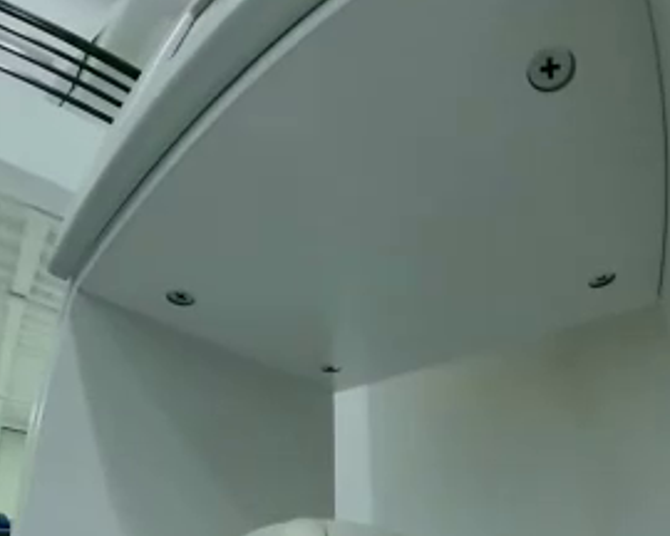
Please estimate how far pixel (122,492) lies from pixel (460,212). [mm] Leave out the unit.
199
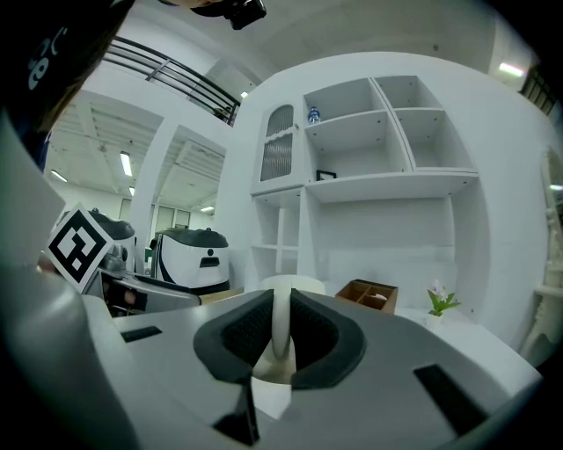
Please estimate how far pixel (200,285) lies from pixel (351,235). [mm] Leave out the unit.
999
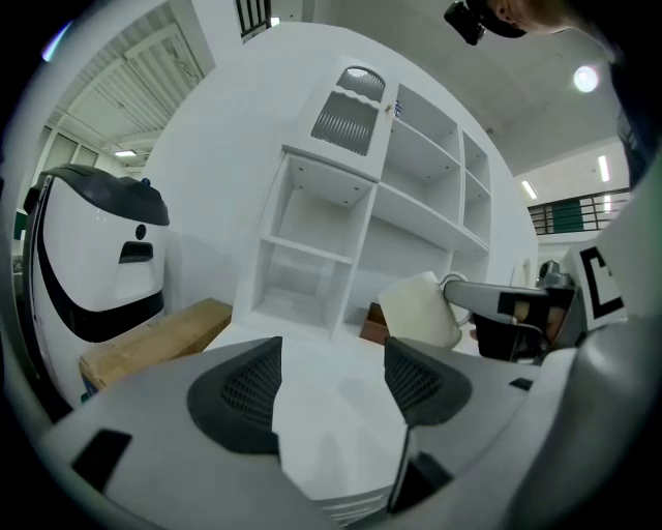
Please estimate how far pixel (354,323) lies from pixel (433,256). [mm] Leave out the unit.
586
